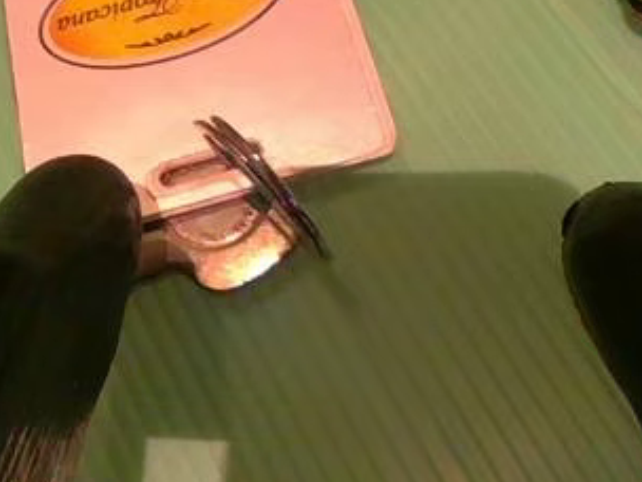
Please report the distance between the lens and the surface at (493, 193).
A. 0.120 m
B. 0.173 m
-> A
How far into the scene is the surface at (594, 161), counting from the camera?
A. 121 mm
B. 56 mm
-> A
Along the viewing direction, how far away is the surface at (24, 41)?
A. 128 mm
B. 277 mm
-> A
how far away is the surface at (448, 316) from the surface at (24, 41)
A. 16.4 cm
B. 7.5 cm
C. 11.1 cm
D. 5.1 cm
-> B
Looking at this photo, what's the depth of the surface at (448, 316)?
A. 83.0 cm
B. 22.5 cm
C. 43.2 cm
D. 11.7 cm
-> D
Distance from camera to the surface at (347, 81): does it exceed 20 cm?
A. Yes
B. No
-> B
